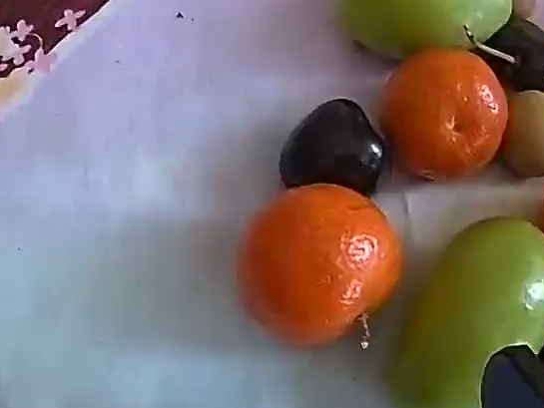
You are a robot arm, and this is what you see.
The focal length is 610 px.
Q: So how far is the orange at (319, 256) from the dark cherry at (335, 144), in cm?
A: about 3.8 cm
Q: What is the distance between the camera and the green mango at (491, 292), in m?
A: about 0.134 m
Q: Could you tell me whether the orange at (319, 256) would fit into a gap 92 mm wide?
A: yes
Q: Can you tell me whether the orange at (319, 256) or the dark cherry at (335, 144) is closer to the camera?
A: the orange
